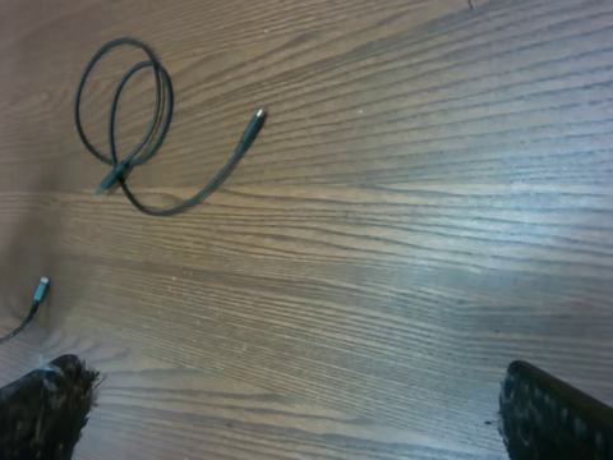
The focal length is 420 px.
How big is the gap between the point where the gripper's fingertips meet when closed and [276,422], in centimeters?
25.9

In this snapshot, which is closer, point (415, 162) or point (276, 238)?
point (415, 162)

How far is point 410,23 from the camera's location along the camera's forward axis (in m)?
0.28

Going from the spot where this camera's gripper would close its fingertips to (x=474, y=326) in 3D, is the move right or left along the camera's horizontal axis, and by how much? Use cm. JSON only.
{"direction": "right", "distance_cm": 10.5}

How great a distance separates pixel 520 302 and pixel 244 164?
0.748ft

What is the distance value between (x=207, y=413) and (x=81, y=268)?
0.729 feet

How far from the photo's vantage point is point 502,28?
0.833 ft

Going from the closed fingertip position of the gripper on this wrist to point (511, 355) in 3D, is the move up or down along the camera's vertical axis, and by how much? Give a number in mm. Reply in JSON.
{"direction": "down", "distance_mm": 40}

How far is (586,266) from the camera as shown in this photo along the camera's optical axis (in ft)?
0.75

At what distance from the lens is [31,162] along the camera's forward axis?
51.2 cm

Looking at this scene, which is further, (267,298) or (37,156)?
(37,156)

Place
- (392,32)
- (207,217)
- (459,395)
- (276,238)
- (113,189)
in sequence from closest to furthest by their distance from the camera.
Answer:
(459,395) → (392,32) → (276,238) → (207,217) → (113,189)

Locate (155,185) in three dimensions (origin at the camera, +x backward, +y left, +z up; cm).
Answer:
(-40.0, 14.7, 4.3)

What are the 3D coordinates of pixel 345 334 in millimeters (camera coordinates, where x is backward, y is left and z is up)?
(-298, -28, -75)

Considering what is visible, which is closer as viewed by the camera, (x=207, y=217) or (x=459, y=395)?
(x=459, y=395)

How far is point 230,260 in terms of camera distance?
35.1 cm

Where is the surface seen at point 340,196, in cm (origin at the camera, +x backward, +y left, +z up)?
(-30.4, -2.5, 2.5)

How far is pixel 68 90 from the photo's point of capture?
0.48 meters

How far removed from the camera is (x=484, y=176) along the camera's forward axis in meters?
0.26

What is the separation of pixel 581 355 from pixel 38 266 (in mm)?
548

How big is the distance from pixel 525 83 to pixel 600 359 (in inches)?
6.37

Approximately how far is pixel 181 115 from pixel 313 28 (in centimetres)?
14.7

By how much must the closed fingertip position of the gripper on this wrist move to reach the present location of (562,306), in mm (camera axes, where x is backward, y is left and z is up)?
(-139, -146, -9)

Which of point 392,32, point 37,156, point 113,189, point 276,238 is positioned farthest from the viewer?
point 37,156

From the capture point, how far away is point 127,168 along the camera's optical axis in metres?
0.42

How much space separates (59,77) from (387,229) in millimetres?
445

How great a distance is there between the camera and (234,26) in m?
0.36
